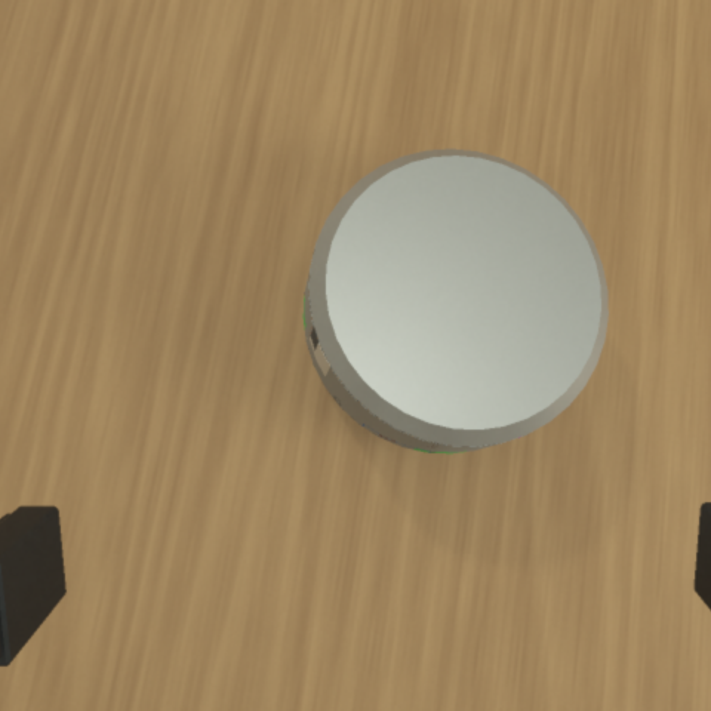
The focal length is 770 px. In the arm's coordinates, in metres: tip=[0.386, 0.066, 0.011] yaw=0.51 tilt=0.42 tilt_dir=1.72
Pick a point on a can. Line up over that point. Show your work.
Can: pixel (454, 302)
Spot straight below the gripper: (328, 532)
Error right in the image ≈ 0.030 m
Error up in the image ≈ 0.061 m
Image right, in the arm's axes = (cos(yaw), sin(yaw)) = (cos(0.51), sin(0.51)) = (0.873, 0.488)
Image up, in the arm's axes = (-sin(yaw), cos(yaw)) = (-0.488, 0.873)
Move = error right × image right + error up × image up = 0.030 × (0.873, 0.488) + 0.061 × (-0.488, 0.873) = (-0.004, 0.068) m
Target = tip + move = (0.386, 0.066) + (-0.004, 0.068) = (0.382, 0.134) m
Distance to move = √((-0.004)² + 0.068²) = 0.068 m
Lined up to begin with (within 0.02 m)? 0.068 ≥ 0.02, so no
